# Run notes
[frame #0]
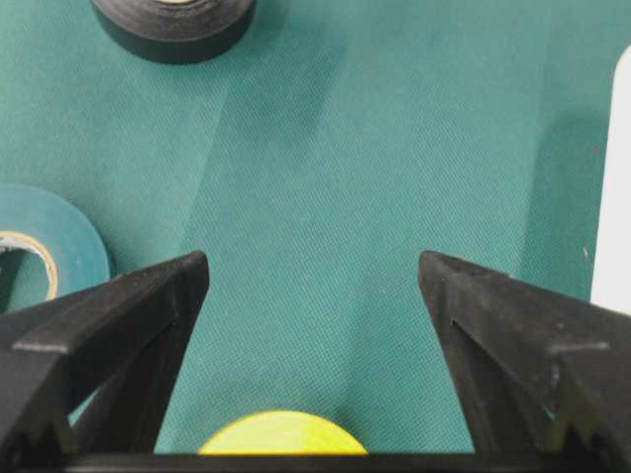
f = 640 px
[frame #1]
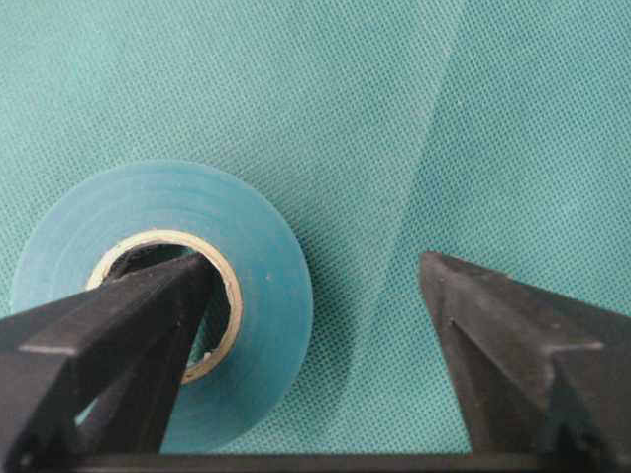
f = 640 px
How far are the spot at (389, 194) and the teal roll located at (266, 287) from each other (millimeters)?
45
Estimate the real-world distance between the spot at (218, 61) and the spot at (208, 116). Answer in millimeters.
15
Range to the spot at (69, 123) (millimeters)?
170
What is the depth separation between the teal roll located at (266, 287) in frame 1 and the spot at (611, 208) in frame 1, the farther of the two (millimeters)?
25
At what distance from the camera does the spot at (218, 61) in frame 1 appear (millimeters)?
174
